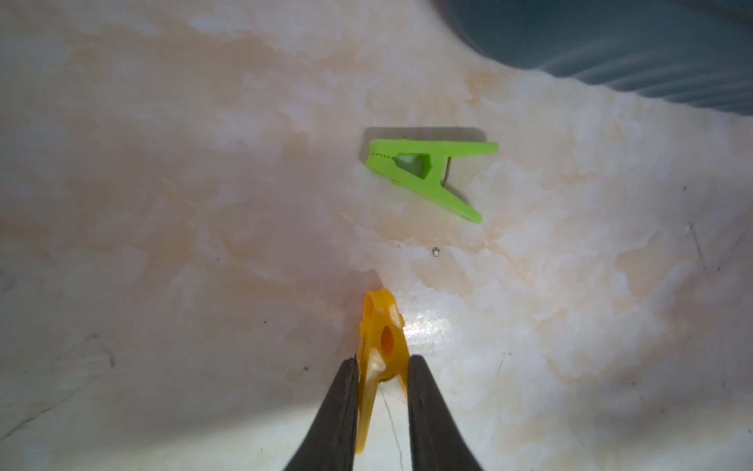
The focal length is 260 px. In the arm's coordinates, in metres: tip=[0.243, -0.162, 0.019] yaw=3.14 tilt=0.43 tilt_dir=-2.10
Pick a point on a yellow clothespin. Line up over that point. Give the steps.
Yellow clothespin: at (382, 325)
Where the gripper would land: (377, 376)
Gap right in the picture ≈ 0.001 m
Gap up in the picture ≈ 0.019 m
Picture right, in the arm's axes = (cos(yaw), sin(yaw)) = (cos(3.14), sin(3.14)) = (-1.000, 0.002)
Picture up, in the arm's axes = (-sin(yaw), cos(yaw)) = (-0.002, -1.000)
Move = gap right × picture right + gap up × picture up = 0.001 × (-1.000, 0.002) + 0.019 × (-0.002, -1.000) = (-0.001, -0.019) m
Goal = tip + move = (0.243, -0.162) + (-0.001, -0.019) = (0.242, -0.181) m
Length of the move = √((-0.001)² + (-0.019)²) = 0.019 m
Lined up already (within 0.02 m)? 0.019 < 0.02, so yes
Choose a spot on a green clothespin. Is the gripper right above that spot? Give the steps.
Green clothespin: at (423, 172)
Where the gripper would land: (377, 376)
Gap right in the picture ≈ 0.018 m
Gap up in the picture ≈ 0.069 m
Picture right, in the arm's axes = (cos(yaw), sin(yaw)) = (cos(3.14), sin(3.14)) = (-1.000, 0.002)
Picture up, in the arm's axes = (-sin(yaw), cos(yaw)) = (-0.002, -1.000)
Move = gap right × picture right + gap up × picture up = 0.018 × (-1.000, 0.002) + 0.069 × (-0.002, -1.000) = (-0.018, -0.069) m
Goal = tip + move = (0.243, -0.162) + (-0.018, -0.069) = (0.225, -0.231) m
Length of the move = √((-0.018)² + (-0.069)²) = 0.071 m
Lined up (within 0.02 m)? 0.071 ≥ 0.02, so no
